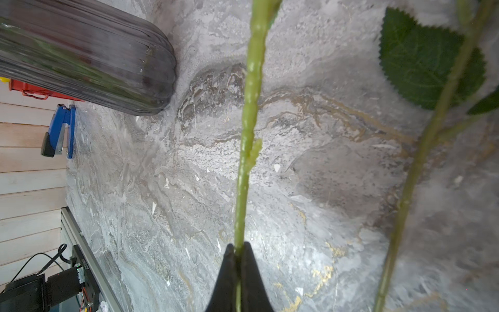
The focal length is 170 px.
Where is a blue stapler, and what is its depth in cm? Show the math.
Pixel: (65, 115)
Opposite edges: (56, 154), (61, 104)
Span in the image = sqrt((61 - 56)^2 + (154 - 104)^2) = 50 px
True span ≈ 13.8 cm
Depth = focal length * true span / span in the image = 170 * 13.8 / 50 = 46.9 cm
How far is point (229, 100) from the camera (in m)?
0.165
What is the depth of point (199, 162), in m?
0.191
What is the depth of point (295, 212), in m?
0.130
